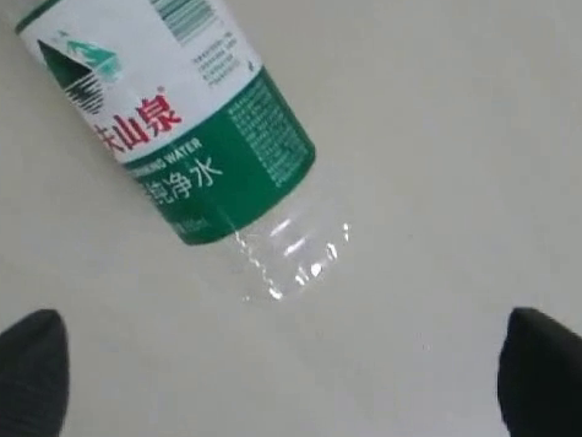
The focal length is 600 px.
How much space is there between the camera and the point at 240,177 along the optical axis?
19.6 cm

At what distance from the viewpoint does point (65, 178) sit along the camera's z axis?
0.769 feet

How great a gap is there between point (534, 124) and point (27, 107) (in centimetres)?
24.4

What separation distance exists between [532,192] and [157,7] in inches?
9.00

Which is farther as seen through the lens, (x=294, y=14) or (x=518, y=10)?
(x=518, y=10)

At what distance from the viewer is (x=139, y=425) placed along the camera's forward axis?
0.870 ft

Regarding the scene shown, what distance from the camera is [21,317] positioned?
0.238 metres

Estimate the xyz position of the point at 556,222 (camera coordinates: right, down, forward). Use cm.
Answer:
(14.7, 0.2, 33.5)

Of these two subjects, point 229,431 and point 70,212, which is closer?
point 70,212

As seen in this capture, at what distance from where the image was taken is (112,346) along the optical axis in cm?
25.4

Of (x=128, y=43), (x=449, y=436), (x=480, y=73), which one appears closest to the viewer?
(x=128, y=43)

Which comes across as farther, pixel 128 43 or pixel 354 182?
pixel 354 182

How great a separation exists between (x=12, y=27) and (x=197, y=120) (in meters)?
0.086

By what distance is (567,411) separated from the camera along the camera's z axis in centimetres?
9.6

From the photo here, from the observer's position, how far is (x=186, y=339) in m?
0.266

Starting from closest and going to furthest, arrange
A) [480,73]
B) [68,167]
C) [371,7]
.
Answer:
[68,167] → [371,7] → [480,73]

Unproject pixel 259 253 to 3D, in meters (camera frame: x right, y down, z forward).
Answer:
(-0.011, 0.012, 0.209)

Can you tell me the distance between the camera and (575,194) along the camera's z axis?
1.102 feet

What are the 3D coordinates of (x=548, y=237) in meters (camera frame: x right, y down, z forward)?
(0.142, 0.010, 0.334)

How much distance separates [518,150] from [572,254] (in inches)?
2.91

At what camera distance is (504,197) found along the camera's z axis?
318 mm

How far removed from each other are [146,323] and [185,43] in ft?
0.414
